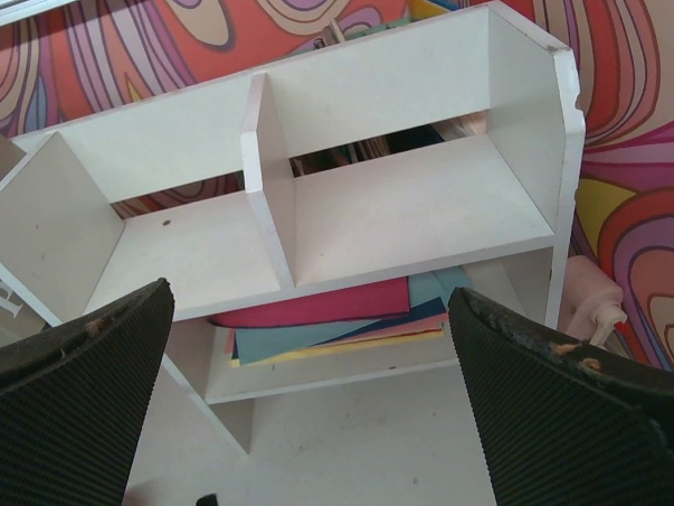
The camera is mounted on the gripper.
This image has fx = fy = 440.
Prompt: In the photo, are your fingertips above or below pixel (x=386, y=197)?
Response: In the photo, the fingertips are below pixel (x=386, y=197).

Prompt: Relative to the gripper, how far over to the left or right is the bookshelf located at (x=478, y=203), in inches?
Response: My estimate is 5.0 inches to the right.

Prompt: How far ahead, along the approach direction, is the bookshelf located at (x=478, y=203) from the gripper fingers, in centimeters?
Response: Approx. 16.0 centimeters.

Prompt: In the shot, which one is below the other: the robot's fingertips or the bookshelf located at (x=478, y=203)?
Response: In the shot, the robot's fingertips are below the bookshelf located at (x=478, y=203).

